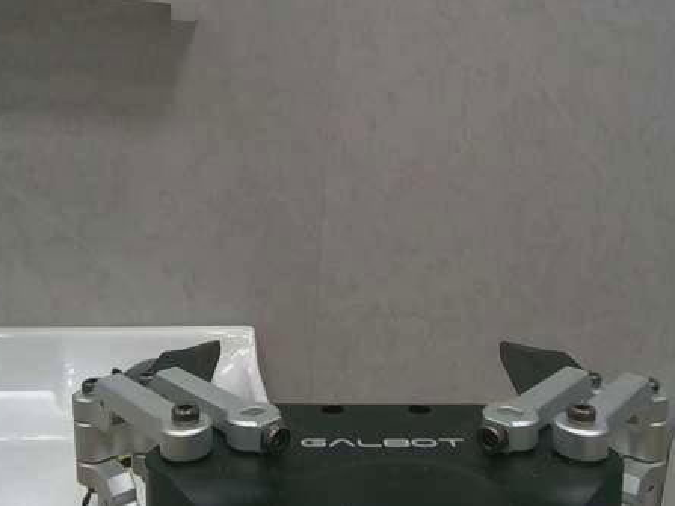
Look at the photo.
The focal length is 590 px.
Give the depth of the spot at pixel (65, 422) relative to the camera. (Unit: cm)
63.3 cm
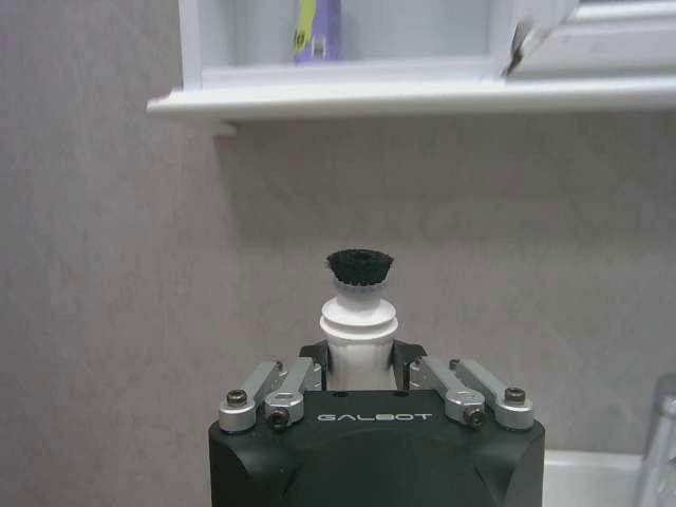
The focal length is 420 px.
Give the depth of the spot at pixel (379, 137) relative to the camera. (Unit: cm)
45.1 cm
